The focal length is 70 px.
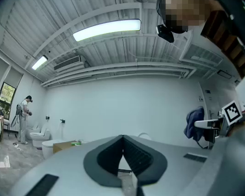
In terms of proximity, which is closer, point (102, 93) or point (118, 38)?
point (118, 38)

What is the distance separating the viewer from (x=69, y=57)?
5.268 ft

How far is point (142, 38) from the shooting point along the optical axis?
1.230m

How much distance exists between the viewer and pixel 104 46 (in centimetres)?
146.5

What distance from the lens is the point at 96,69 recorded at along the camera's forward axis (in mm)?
1688

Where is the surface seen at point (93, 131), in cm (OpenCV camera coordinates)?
(-72.4, 85.7, 156.2)

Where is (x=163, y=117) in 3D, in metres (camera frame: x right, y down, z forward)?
(0.972, 0.449, 1.471)

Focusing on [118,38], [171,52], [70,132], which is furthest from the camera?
[70,132]

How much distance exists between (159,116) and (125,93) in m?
1.011

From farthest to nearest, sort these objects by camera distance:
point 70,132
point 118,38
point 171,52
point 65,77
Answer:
point 65,77
point 70,132
point 171,52
point 118,38

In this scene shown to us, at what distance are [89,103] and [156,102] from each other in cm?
181.4

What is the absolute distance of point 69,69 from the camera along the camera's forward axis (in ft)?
5.818

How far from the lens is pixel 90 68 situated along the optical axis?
1.691 metres

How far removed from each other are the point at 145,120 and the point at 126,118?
442 mm

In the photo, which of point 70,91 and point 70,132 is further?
point 70,91

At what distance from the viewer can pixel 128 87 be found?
1886mm

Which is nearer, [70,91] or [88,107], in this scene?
[88,107]

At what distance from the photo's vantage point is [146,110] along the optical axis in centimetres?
158.5

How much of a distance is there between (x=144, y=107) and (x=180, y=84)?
4.543ft

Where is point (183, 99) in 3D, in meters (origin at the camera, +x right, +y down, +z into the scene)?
(1.643, 0.035, 1.534)

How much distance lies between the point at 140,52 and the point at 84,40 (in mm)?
1401

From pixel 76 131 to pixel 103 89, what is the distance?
4.754 feet

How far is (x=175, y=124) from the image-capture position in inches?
53.17
